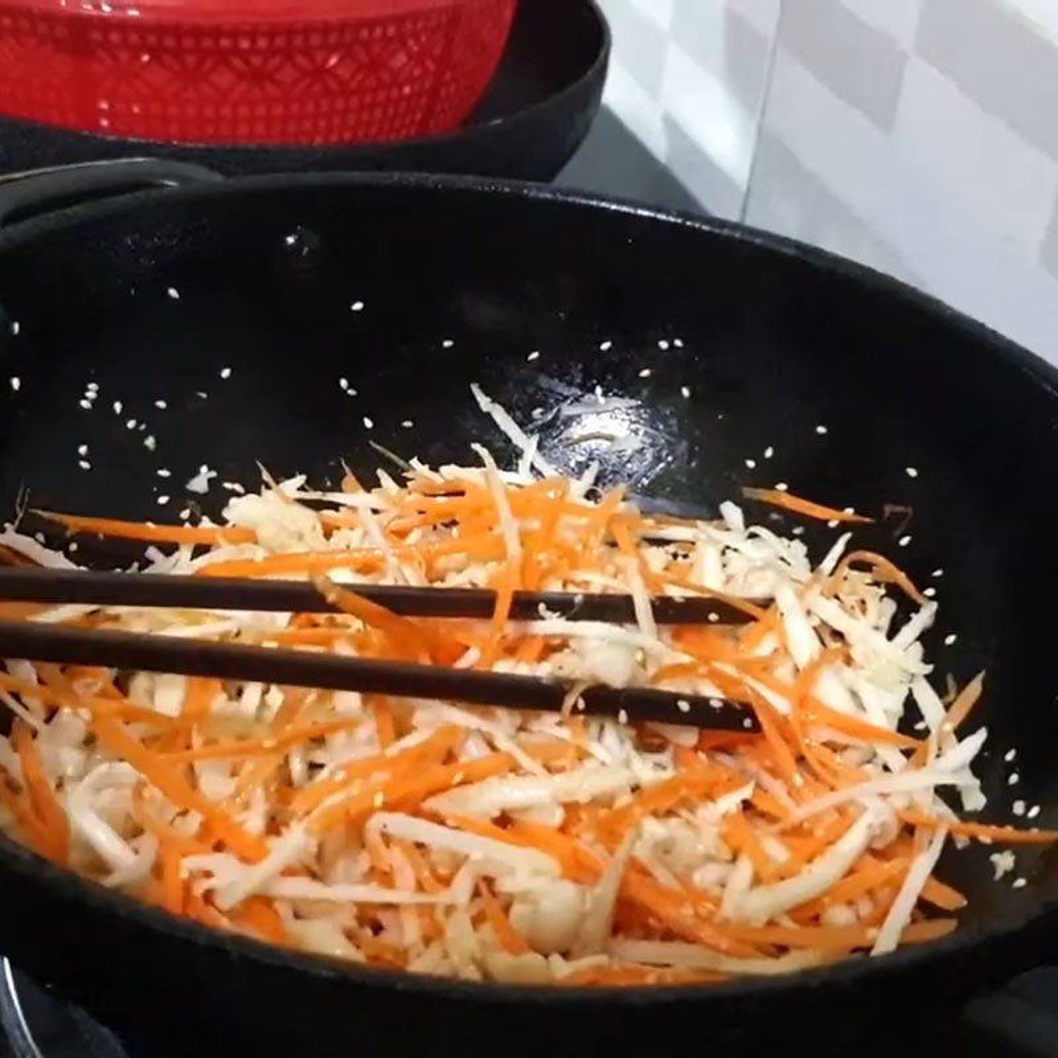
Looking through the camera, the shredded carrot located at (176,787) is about 604 millimeters away.
